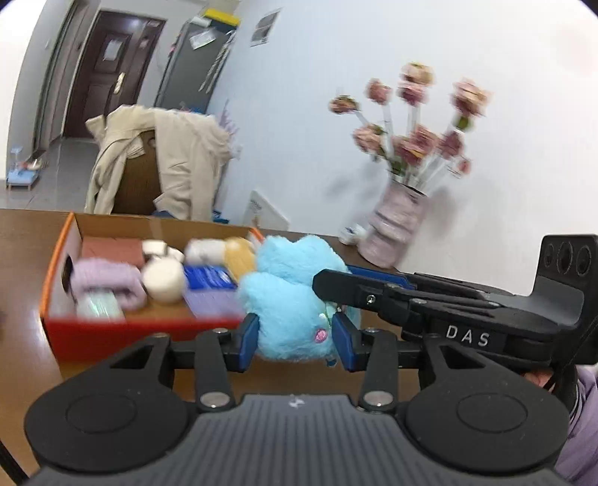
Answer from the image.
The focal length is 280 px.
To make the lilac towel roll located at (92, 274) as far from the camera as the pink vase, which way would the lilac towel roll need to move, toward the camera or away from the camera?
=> away from the camera
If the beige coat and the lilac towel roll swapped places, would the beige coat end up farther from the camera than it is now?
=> no
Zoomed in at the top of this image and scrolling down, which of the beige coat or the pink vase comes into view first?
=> the beige coat
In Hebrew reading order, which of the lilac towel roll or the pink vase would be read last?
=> the lilac towel roll
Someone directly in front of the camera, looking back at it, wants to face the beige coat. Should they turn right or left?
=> right
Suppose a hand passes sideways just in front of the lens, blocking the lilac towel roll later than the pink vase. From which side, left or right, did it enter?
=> right
